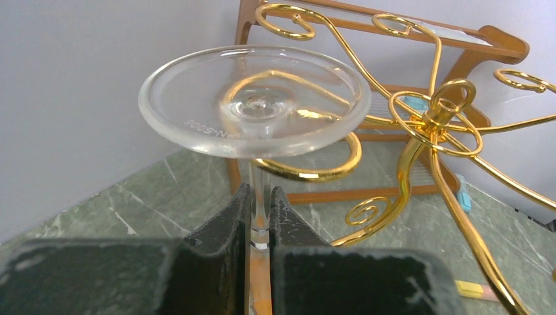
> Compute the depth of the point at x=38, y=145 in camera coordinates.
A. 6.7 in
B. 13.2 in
B. 13.2 in
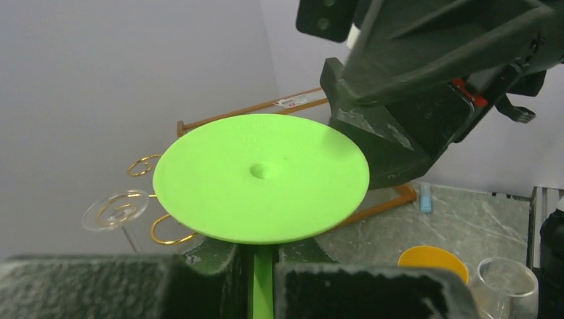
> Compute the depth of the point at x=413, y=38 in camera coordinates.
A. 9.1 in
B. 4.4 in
B. 4.4 in
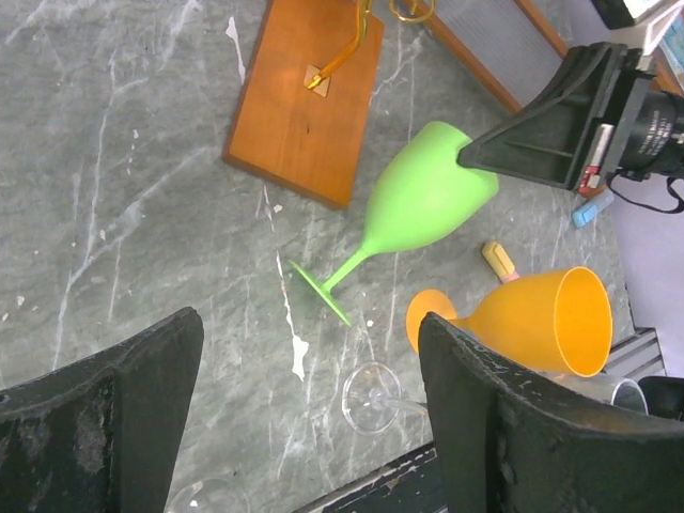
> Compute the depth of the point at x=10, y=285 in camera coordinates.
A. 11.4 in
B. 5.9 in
A. 11.4 in
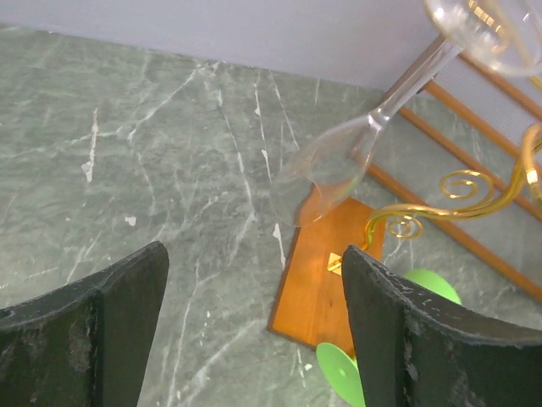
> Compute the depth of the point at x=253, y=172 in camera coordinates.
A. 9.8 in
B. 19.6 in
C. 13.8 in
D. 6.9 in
B. 19.6 in
